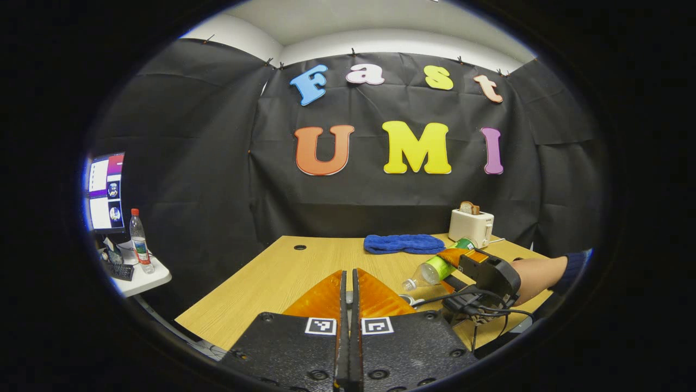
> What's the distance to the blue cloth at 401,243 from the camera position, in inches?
24.8 inches
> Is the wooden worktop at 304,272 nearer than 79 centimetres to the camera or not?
yes
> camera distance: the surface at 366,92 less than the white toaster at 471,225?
no
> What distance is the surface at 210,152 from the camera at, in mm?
596 millimetres
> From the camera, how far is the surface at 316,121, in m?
0.831 metres
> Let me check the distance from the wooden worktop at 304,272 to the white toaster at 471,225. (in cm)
63.3 centimetres
